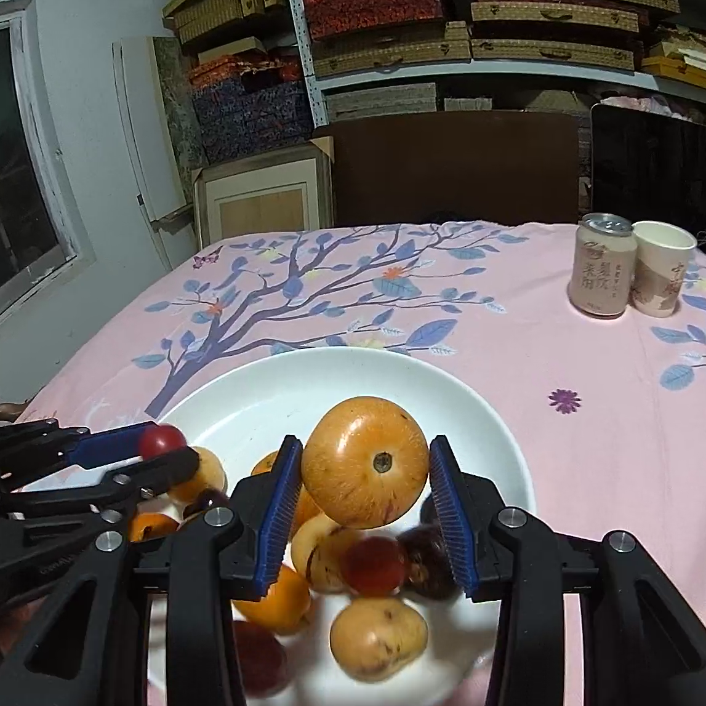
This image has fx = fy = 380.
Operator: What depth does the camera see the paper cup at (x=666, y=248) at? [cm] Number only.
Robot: 26.1
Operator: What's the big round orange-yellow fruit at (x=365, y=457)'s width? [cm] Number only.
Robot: 4.2
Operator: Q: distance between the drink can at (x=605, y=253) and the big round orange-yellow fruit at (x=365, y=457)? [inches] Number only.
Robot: 12.0
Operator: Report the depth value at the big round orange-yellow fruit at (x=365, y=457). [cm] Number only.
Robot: 11.1
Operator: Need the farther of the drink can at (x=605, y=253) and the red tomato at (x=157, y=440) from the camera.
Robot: drink can
